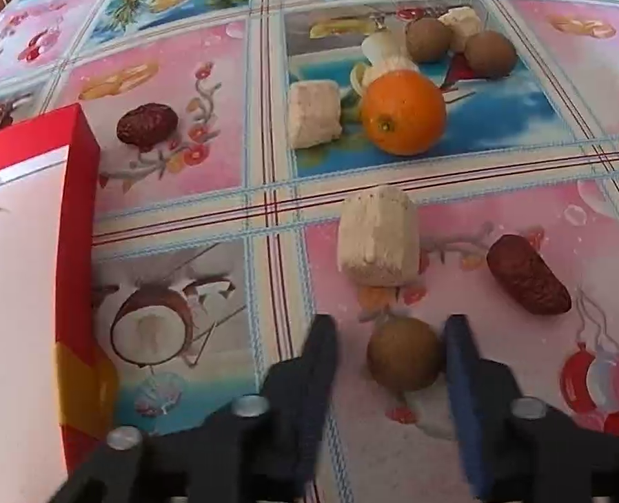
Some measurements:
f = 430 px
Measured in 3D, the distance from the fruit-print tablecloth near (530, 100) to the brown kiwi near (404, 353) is 14 centimetres.
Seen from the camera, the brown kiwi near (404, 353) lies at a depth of 11 centimetres.
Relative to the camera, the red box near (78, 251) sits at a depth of 14 centimetres.
